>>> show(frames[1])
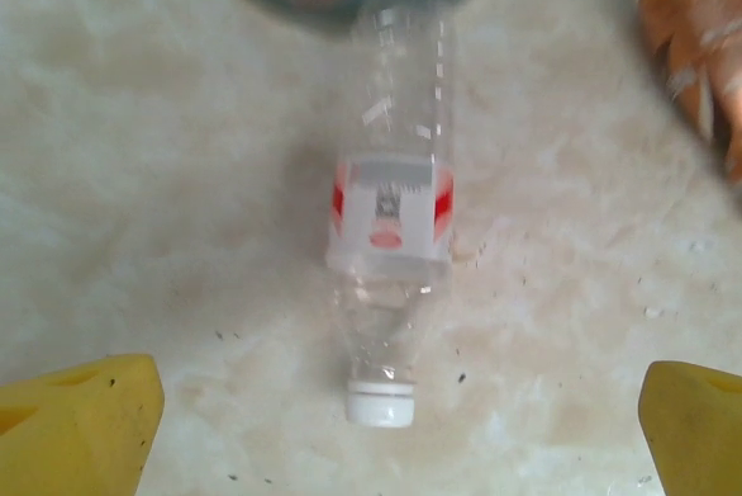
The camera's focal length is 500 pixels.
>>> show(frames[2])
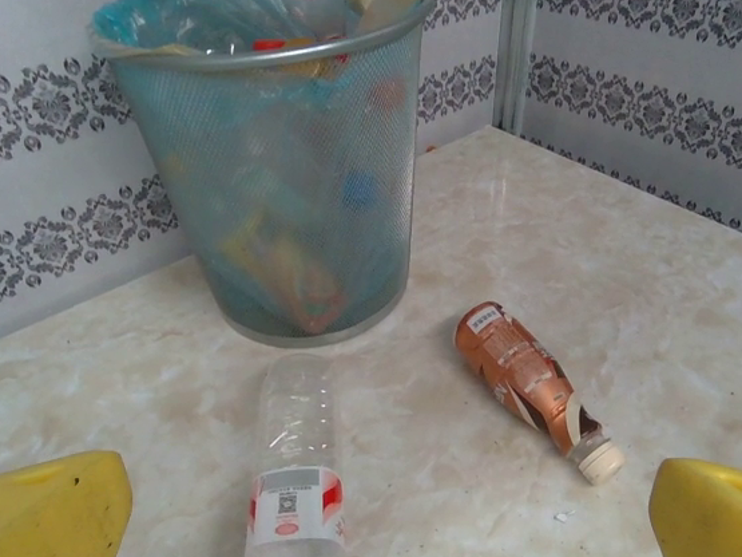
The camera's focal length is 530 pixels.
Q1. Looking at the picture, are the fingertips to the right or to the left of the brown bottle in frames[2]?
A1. left

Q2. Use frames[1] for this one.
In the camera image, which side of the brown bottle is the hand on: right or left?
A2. left

